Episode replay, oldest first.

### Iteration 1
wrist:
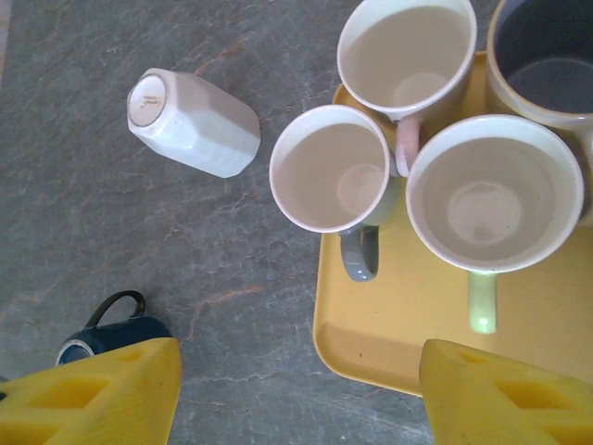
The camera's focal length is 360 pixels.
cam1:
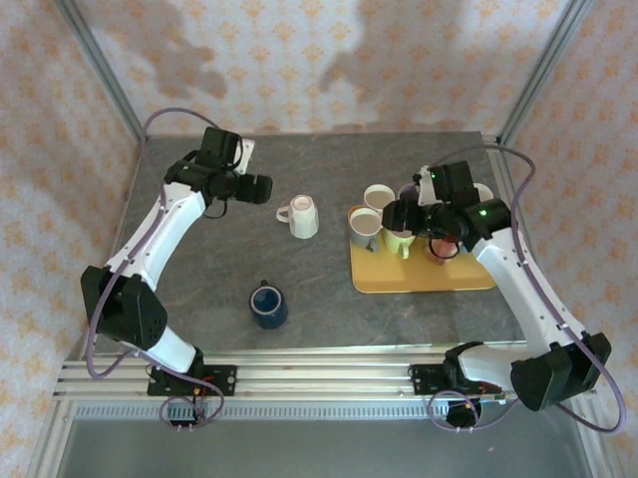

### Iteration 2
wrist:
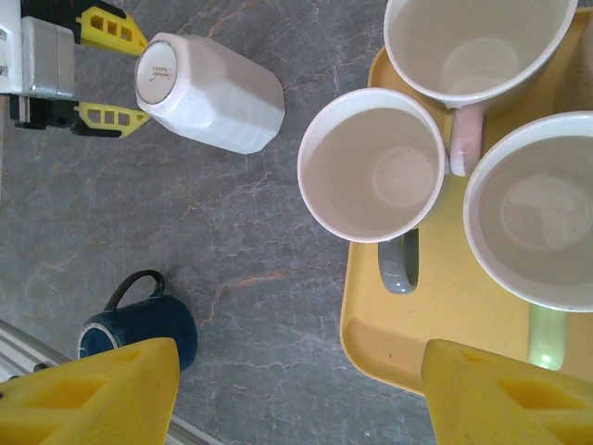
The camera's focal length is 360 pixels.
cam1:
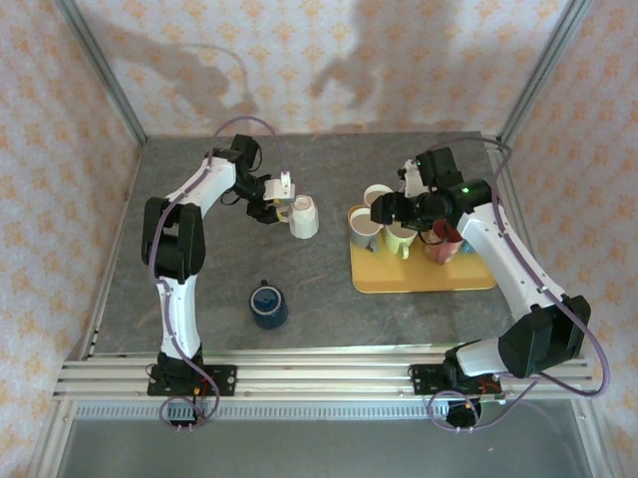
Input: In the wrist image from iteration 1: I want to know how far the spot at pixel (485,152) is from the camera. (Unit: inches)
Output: Around 9 inches.

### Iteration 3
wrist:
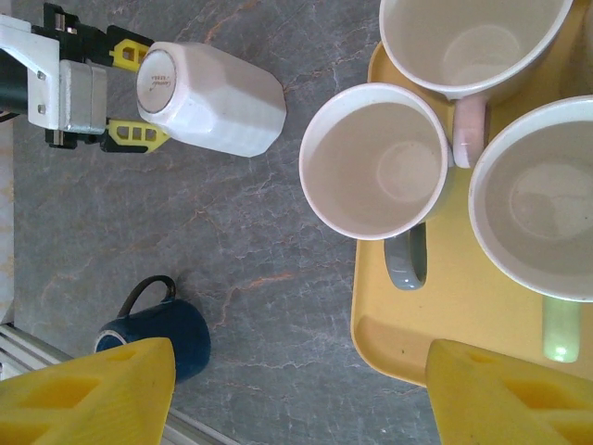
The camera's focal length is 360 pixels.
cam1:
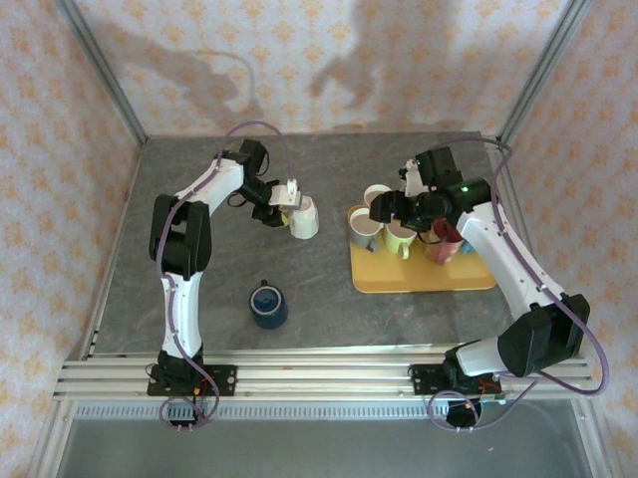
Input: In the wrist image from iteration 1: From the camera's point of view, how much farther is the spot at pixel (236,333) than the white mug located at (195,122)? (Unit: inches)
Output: Around 3 inches.
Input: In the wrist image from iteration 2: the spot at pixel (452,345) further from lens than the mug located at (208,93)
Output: No.
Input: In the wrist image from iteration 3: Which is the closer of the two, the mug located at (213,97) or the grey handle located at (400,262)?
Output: The grey handle.
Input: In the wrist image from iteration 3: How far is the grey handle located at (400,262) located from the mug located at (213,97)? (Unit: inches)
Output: Around 7 inches.
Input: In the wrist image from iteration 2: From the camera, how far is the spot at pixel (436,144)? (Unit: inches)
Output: Around 7 inches.
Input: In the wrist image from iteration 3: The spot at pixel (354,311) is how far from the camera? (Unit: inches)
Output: Around 12 inches.
